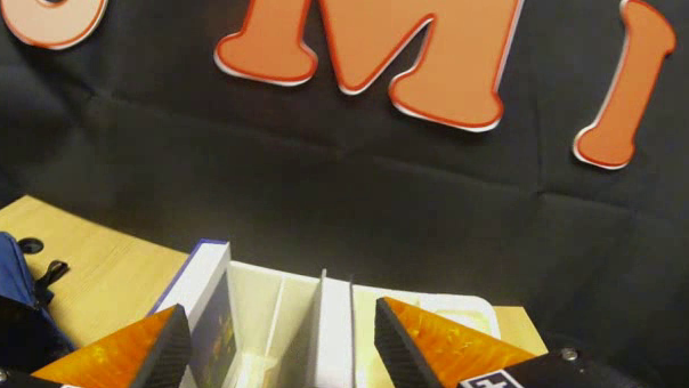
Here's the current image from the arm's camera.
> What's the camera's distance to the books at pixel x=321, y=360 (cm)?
23.1 centimetres.
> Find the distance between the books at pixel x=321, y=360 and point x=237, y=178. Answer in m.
0.320 metres.
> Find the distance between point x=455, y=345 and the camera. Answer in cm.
11.3 centimetres.
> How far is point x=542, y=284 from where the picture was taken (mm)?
641 millimetres.
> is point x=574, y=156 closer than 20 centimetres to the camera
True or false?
False.
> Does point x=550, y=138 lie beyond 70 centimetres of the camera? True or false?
False.
